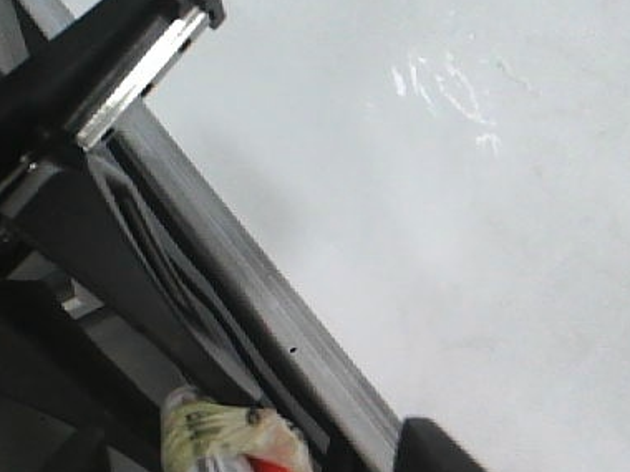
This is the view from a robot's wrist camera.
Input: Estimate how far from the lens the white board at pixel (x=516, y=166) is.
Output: Approx. 27.2 cm
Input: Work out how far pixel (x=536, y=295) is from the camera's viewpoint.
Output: Approx. 26.4 cm
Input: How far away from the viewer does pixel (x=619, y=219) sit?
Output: Approx. 25.2 cm
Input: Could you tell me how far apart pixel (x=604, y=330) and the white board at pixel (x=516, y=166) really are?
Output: Approx. 5.9 cm
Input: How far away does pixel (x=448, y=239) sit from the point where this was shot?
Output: Approx. 28.5 cm
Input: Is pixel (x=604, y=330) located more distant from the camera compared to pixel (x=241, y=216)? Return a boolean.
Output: False
